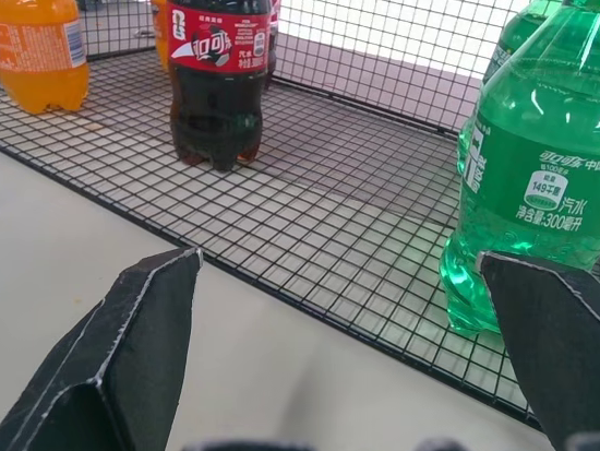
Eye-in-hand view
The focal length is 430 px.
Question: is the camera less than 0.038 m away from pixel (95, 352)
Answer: no

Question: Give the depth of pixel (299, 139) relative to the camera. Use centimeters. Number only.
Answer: 38.2

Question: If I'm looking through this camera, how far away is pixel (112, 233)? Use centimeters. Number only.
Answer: 23.9

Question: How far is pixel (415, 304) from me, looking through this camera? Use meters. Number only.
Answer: 0.226

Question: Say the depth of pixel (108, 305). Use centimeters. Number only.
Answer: 7.1

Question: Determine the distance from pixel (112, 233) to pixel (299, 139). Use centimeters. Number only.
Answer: 19.4

